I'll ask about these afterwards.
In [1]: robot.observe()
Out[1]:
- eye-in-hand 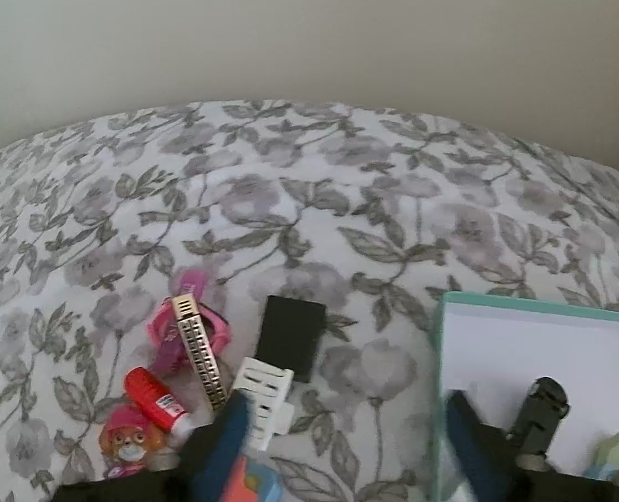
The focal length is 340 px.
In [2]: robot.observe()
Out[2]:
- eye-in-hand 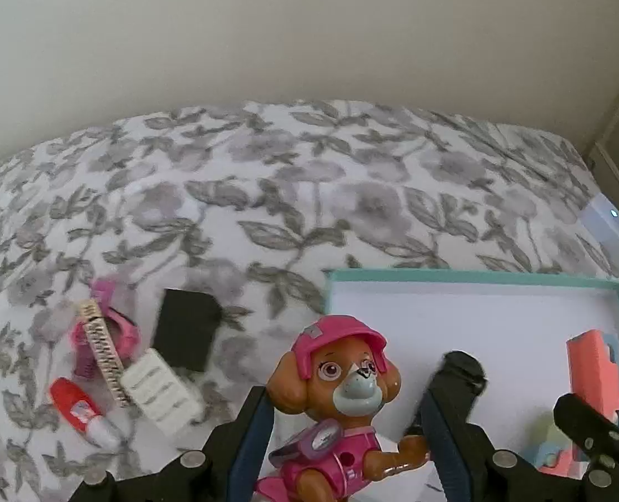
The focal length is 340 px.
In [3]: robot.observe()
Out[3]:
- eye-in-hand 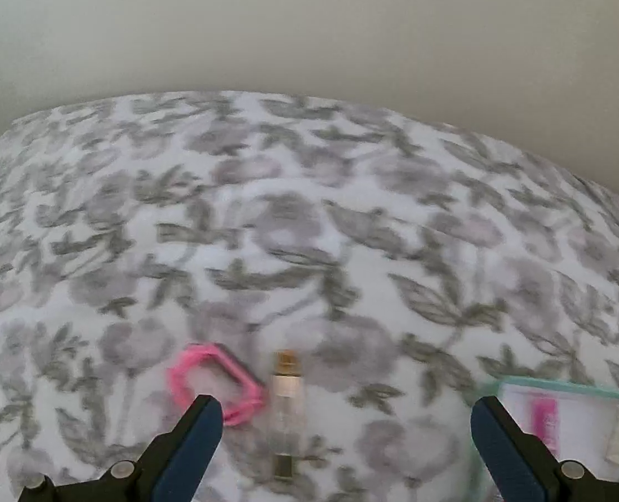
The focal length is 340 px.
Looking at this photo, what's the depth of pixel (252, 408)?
20.0 cm
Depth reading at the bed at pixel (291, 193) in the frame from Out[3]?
30.0 cm
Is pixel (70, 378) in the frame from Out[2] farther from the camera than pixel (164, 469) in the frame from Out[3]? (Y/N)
Y
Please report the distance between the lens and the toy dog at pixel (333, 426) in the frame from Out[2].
9.0 cm
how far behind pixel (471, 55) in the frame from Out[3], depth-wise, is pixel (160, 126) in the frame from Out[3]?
6.4 cm
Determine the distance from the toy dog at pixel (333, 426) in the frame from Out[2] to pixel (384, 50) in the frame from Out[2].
45.1 cm
